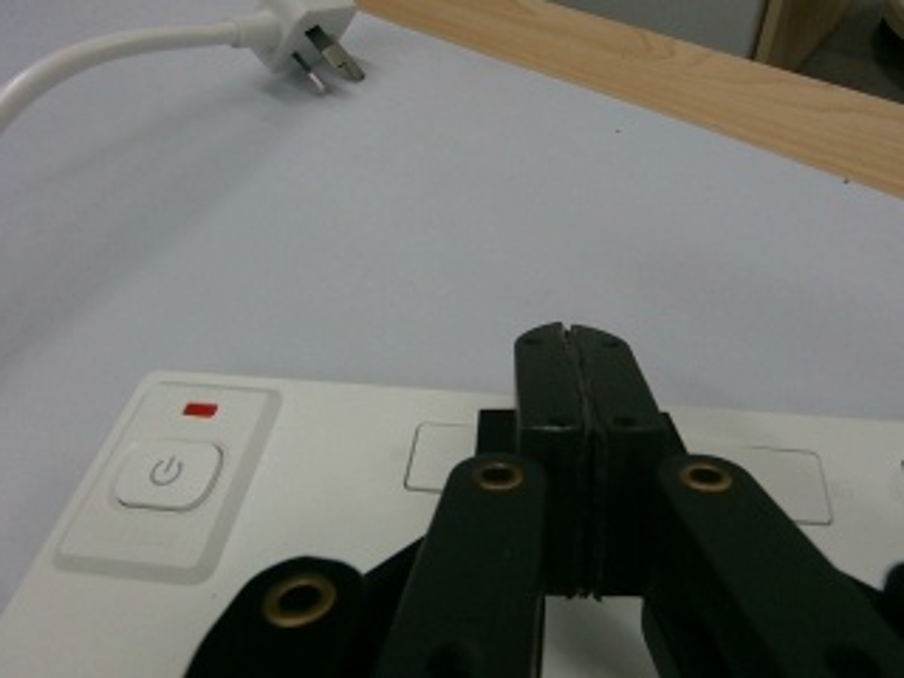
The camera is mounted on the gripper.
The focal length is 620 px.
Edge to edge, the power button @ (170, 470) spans 0.018 meters.
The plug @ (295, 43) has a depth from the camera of 0.232 meters.
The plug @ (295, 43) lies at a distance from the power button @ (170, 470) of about 0.183 meters.
